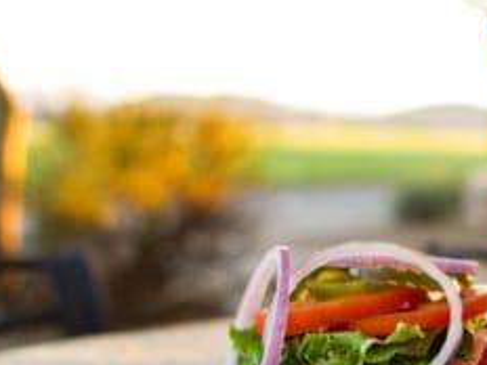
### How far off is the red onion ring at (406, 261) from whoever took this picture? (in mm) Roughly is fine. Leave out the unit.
827

